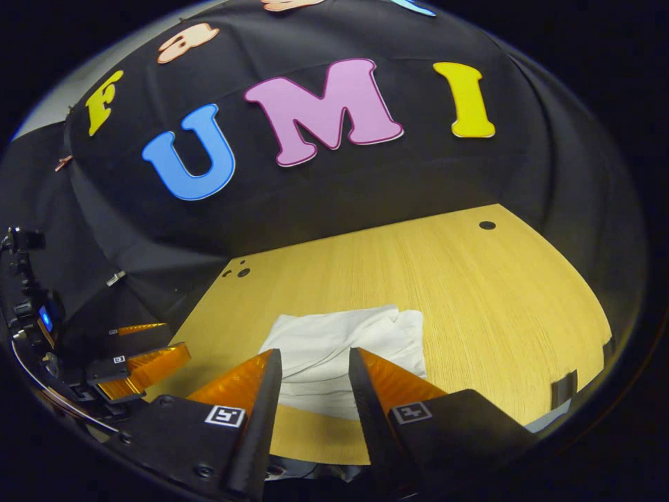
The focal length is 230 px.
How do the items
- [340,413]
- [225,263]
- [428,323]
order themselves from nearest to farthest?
1. [340,413]
2. [428,323]
3. [225,263]

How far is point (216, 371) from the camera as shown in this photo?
1.271 feet

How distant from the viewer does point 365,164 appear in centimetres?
60.1

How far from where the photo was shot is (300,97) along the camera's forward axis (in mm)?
427

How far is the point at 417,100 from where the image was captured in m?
0.451

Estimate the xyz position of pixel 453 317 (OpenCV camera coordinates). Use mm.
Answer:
(234, 142, 371)

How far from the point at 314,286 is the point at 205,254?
52.0 centimetres

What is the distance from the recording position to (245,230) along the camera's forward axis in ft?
2.450

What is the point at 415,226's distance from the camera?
727 millimetres

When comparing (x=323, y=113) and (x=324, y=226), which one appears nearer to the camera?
(x=323, y=113)

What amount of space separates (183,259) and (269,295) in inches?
18.91

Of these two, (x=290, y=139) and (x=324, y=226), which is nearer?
(x=290, y=139)

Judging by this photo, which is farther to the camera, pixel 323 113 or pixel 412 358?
pixel 323 113

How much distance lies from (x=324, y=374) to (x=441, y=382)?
0.194 metres

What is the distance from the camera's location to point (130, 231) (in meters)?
0.620

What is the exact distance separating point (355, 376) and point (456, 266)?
47.4 centimetres

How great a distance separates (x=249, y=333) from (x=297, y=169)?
524 millimetres

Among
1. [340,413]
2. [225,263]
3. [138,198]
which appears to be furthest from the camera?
[225,263]

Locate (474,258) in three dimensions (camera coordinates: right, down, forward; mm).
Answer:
(366, 19, 496)

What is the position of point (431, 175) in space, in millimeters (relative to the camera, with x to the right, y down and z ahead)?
(316, -273, 630)

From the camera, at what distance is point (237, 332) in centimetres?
50.3

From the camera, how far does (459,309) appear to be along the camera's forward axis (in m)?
0.383

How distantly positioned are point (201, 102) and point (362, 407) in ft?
2.390
